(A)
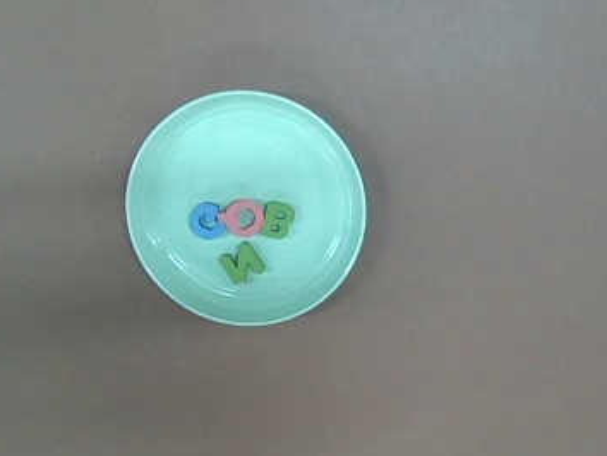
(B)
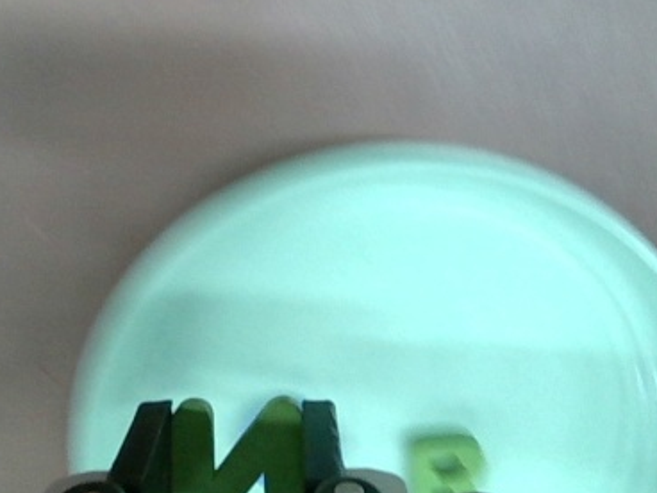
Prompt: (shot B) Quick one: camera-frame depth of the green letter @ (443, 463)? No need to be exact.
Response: I'd estimate 235 mm.

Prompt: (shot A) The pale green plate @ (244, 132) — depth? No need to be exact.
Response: I'd say 566 mm.

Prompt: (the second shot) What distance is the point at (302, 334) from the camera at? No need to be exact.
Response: Depth: 224 mm.

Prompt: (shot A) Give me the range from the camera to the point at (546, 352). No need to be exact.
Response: Its depth is about 595 mm.

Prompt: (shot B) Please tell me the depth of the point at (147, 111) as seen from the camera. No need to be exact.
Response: I'd estimate 205 mm.

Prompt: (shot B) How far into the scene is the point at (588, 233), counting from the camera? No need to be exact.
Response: Estimated at 208 mm.

